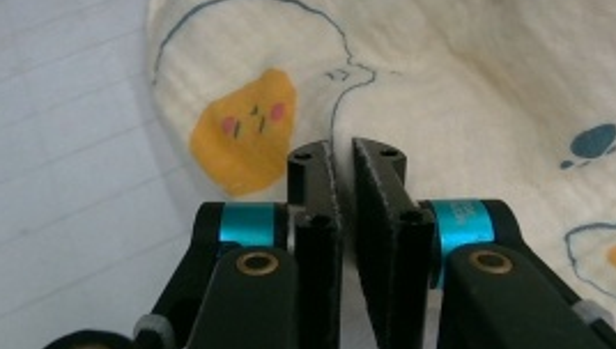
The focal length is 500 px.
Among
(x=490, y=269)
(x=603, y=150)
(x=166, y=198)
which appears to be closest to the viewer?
(x=490, y=269)

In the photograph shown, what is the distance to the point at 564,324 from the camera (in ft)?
0.188

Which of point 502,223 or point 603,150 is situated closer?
point 502,223

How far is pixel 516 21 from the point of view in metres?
0.121

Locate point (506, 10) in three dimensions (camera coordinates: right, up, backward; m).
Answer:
(0.048, 0.040, -0.122)

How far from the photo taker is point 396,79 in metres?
0.132

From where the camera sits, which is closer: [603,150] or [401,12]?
[603,150]

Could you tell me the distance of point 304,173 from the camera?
0.090m

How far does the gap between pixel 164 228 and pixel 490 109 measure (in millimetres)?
89

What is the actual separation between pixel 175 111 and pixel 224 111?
26 millimetres

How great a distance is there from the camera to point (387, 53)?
141 millimetres

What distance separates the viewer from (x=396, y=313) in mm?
77

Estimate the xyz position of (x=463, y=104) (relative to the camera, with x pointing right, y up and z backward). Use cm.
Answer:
(3.9, 1.8, -12.7)

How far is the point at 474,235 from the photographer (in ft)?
0.246

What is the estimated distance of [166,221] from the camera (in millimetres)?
132

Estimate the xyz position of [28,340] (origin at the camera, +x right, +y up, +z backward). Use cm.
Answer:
(-6.7, -4.0, -11.7)

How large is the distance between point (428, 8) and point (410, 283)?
0.293 feet

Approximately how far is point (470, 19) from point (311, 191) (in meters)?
0.077

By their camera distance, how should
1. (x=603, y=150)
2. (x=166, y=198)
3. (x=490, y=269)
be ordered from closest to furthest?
(x=490, y=269) < (x=603, y=150) < (x=166, y=198)

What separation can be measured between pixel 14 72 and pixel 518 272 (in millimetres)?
162

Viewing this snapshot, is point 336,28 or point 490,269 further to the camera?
point 336,28

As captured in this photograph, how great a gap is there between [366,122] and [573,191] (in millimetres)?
48

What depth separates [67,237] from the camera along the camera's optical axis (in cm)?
13.0
